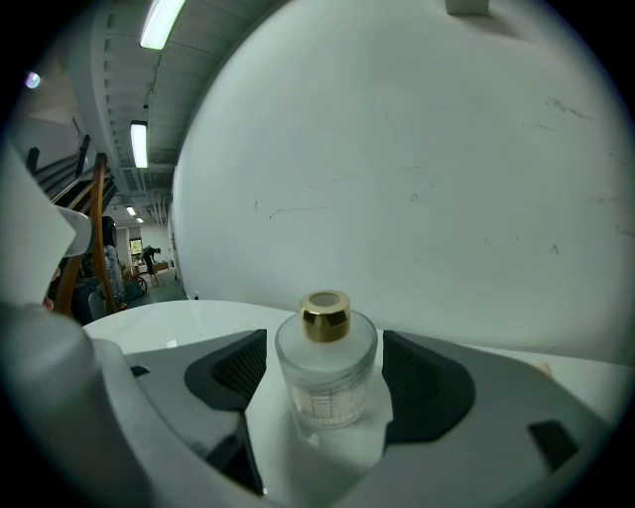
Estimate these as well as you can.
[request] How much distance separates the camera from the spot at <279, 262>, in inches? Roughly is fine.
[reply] approx. 12 inches
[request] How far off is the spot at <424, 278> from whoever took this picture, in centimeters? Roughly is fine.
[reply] approx. 15 centimeters
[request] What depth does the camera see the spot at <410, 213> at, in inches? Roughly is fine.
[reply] approx. 6 inches
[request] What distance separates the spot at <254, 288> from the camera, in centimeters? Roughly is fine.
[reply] approx. 38 centimeters
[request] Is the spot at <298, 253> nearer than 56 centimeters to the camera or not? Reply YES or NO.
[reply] YES
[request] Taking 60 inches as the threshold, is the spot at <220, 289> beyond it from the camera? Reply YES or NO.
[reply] NO
